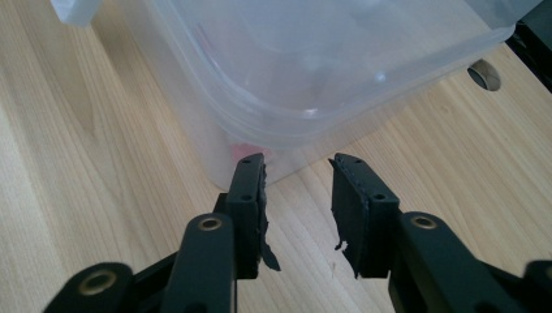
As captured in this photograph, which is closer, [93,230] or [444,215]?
[93,230]

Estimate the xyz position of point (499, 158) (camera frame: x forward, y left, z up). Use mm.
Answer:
(281, -224, -2)

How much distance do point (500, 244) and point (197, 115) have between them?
10.73 inches

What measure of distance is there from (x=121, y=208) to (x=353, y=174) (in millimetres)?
146

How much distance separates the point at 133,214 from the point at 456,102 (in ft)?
1.040

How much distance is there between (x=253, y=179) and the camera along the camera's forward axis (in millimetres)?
87

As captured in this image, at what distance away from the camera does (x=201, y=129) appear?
0.204 meters

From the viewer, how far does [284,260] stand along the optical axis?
18.6cm

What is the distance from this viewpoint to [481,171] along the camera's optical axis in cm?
26.6

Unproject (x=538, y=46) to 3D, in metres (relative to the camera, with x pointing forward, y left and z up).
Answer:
(1.420, -1.323, 0.555)

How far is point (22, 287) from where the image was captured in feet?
0.477

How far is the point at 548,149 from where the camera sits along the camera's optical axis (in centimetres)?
30.8

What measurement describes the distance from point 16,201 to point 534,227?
0.397 metres

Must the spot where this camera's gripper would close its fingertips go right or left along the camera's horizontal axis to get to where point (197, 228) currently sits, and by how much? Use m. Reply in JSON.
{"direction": "left", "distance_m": 0.028}

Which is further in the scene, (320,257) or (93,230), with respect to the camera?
(320,257)

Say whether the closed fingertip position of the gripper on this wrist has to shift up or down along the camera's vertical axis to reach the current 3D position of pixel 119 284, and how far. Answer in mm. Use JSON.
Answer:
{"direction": "down", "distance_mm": 18}

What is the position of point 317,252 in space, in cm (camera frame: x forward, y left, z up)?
(19.4, -2.9, -6.6)

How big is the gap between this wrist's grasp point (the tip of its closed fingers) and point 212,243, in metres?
0.055

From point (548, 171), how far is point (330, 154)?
250 millimetres

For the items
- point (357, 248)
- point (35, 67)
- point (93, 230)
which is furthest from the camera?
point (35, 67)

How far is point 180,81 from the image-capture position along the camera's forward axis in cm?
21.4

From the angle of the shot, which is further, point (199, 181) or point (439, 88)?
point (439, 88)

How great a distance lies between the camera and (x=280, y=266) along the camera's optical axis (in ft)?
0.604

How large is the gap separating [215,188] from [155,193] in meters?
0.038

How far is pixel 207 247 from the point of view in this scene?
62mm

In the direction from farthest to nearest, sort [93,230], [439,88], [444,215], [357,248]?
[439,88] > [444,215] > [93,230] > [357,248]

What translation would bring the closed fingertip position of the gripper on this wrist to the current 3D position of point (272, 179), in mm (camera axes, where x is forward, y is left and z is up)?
(87, 11, -9)
